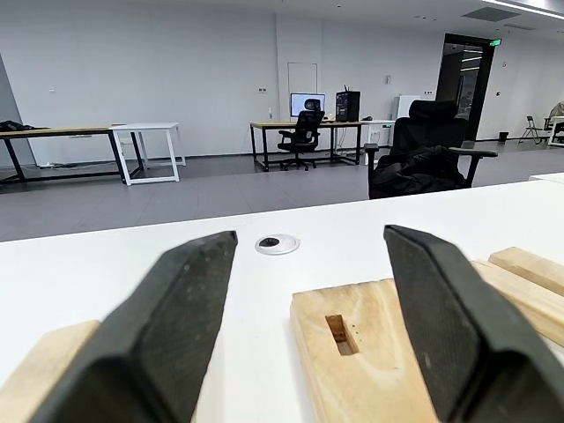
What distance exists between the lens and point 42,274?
31.9 cm

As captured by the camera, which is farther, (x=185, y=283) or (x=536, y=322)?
(x=536, y=322)

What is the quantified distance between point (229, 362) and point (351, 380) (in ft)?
0.312

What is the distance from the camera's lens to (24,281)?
307 millimetres

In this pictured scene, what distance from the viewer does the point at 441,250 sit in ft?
0.223

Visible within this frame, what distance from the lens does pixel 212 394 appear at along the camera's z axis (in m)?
0.184

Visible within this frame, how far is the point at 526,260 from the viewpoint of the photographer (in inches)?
11.08

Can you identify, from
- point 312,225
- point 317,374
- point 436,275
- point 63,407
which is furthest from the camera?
point 312,225

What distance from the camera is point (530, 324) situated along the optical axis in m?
0.051

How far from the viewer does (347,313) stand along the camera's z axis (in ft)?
0.693

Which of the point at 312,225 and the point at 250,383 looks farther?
the point at 312,225

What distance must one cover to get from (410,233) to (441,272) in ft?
0.070

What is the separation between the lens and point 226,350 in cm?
21.5

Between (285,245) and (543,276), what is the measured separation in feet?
0.934

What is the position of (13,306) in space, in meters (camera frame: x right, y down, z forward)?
(-0.290, 0.084, 0.272)

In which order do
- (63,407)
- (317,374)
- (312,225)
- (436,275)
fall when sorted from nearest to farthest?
(63,407) < (436,275) < (317,374) < (312,225)

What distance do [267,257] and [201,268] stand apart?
288 mm

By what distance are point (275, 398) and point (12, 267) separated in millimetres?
379

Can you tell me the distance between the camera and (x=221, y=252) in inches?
3.38

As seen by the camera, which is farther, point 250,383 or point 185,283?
point 250,383

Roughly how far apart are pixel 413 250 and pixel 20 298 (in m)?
0.394

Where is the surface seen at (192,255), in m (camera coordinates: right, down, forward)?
(-0.026, 0.008, 0.070)

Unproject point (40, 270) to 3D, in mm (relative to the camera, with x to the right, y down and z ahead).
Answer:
(-311, 57, 327)
